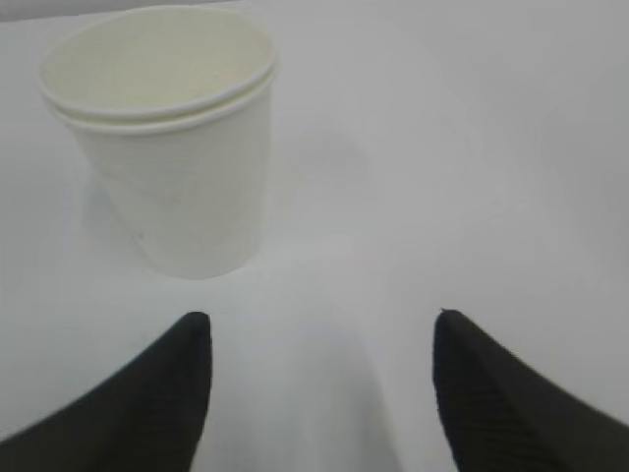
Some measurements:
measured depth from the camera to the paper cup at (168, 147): 14.4 cm
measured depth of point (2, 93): 29.0 cm
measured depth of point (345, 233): 21.1 cm
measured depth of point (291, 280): 19.3 cm
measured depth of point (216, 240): 18.5 cm
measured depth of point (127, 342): 17.4 cm
